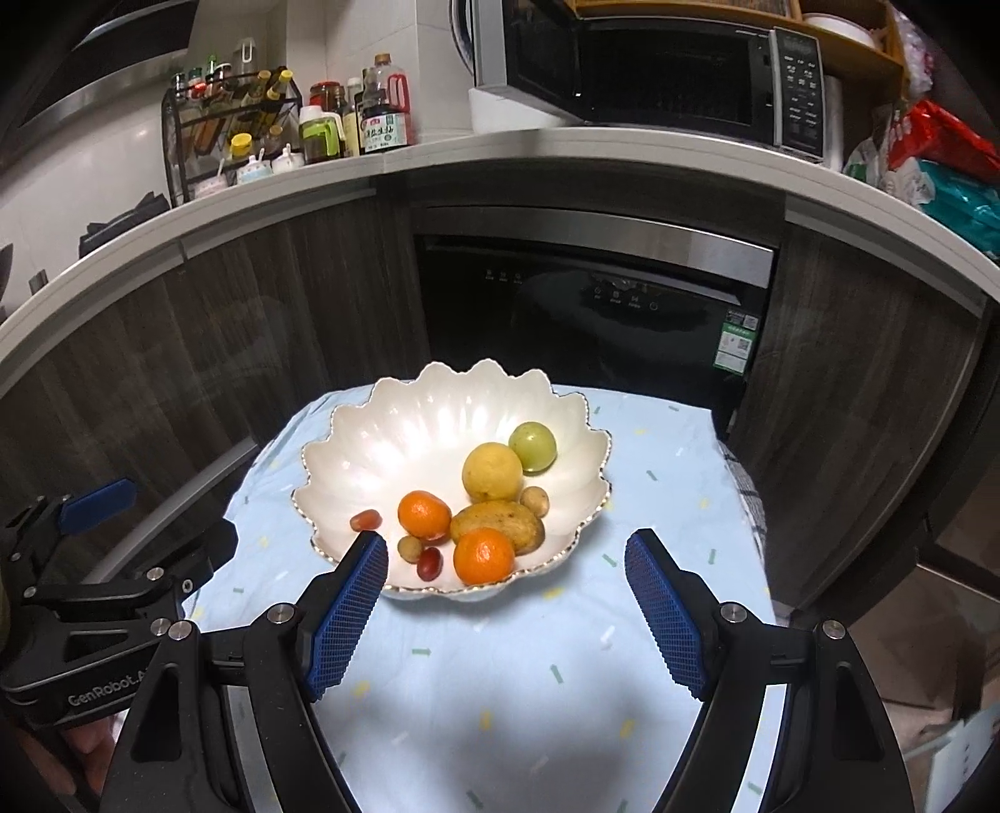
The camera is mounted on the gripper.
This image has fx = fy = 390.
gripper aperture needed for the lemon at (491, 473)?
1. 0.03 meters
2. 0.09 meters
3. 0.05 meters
3
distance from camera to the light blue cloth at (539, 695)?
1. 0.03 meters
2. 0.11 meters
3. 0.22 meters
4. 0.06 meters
3
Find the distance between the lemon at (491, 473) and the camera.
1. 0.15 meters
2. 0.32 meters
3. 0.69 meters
2
